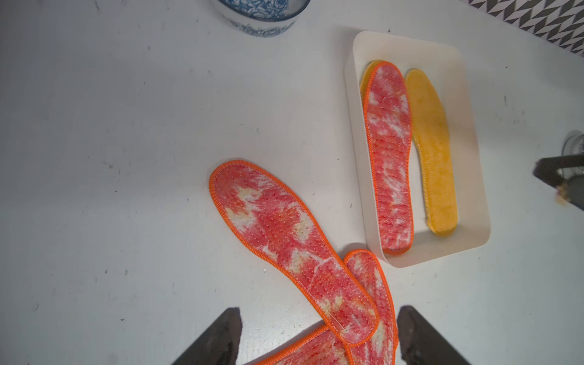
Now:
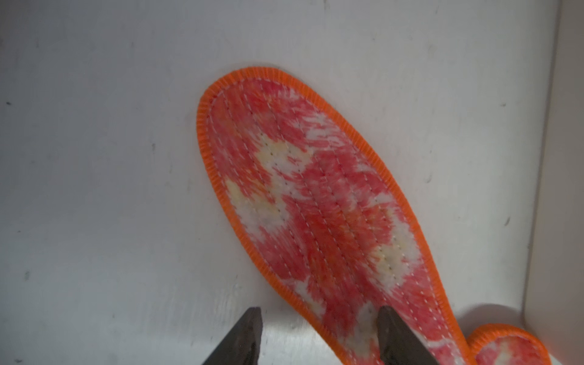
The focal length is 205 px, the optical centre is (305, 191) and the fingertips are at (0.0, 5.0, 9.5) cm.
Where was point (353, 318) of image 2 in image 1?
[290, 257]
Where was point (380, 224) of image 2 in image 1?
[294, 215]
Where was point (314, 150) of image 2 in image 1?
[262, 189]
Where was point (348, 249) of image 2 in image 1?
[283, 228]
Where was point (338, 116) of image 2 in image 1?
[270, 175]
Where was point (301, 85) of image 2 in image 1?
[253, 165]
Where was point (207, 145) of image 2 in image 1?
[215, 195]
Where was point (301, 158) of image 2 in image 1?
[257, 193]
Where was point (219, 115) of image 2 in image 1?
[219, 182]
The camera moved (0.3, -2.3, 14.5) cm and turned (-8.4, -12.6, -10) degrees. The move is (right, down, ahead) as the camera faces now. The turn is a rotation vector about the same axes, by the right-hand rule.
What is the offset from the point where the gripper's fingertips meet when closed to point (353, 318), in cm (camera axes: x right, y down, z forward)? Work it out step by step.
Match in image 1: (290, 257)
Lens distortion: small
Corrected for the turn = (290, 257) rotated by (8.4, 12.6, 10) degrees = (327, 226)
Parallax in y = 226 − 318 = -92 px
Pixels from centre = 226 − 191 = 35 px
Depth = (focal length × move down − pixels from centre × move ahead) ÷ parallax = (205 × (-2.3) − 35 × 14.5) ÷ (-92) = (-471.5 − 507.5) ÷ (-92) = -979 ÷ (-92) = 10.6 cm
Right of the camera ≈ 2.4 cm
Down from the camera ≈ 6.1 cm
Offset = (right, down, depth) − fingertips = (2.4, 6.1, 10.6) − (0.0, 5.0, 9.5) = (2.4, 1.1, 1.1) cm
Would closing now pinch that exact spot? maybe
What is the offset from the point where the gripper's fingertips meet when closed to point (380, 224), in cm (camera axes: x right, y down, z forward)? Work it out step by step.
Match in image 1: (294, 215)
Lens distortion: small
Corrected for the turn = (294, 215) rotated by (8.4, 12.6, 10) degrees = (338, 187)
Parallax in x = 338 − 380 = -42 px
Pixels from centre = 338 − 305 = 33 px
Depth = (focal length × move right − pixels from centre × move ahead) ÷ parallax = (205 × 0.3 − 33 × 14.5) ÷ (-42) = (61.5 − 478.5) ÷ (-42) = -417 ÷ (-42) = 9.9 cm
Right of the camera = (x − centre x) × depth ÷ focal length = (380 − 305) × 9.9 ÷ 205 = 3.6 cm
Down from the camera = (y − centre y) × depth ÷ focal length = (224 − 191) × 9.9 ÷ 205 = 1.6 cm
Offset = (right, down, depth) − fingertips = (3.6, 1.6, 9.9) − (0.0, 5.0, 9.5) = (3.6, -3.4, 0.4) cm
Would closing now pinch that exact spot? no
